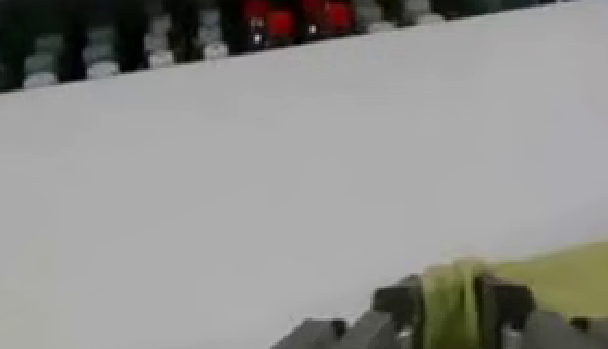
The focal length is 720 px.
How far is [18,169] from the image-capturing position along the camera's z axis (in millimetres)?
320

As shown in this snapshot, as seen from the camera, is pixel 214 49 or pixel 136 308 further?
pixel 214 49

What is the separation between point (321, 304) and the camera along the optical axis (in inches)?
9.21

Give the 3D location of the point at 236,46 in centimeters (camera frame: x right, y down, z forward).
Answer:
(-8.7, -17.0, 97.0)

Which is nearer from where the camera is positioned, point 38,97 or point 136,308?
point 136,308

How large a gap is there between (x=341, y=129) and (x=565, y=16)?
170 millimetres

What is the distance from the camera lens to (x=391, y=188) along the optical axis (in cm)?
28.0

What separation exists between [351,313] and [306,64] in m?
0.176

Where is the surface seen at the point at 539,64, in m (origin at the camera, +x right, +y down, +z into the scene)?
(0.120, -0.056, 0.351)

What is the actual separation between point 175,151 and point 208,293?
91 mm

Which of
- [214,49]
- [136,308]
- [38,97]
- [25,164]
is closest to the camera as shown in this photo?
[136,308]

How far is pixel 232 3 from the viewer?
103.2 cm

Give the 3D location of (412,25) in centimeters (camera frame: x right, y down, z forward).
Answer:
(15.4, -20.9, 99.0)

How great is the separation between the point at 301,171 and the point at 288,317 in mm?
80

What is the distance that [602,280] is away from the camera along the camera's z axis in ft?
0.736

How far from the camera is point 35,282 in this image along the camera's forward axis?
0.852ft

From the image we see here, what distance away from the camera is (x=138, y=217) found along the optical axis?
28.3 cm

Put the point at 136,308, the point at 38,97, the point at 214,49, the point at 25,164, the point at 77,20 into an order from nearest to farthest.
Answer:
the point at 136,308 < the point at 25,164 < the point at 38,97 < the point at 214,49 < the point at 77,20

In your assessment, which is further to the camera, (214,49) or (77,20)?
(77,20)

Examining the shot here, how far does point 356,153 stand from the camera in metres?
0.303

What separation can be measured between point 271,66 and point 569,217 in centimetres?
18.1

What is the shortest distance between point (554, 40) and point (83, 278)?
10.30 inches

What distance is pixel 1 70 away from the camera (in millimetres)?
948
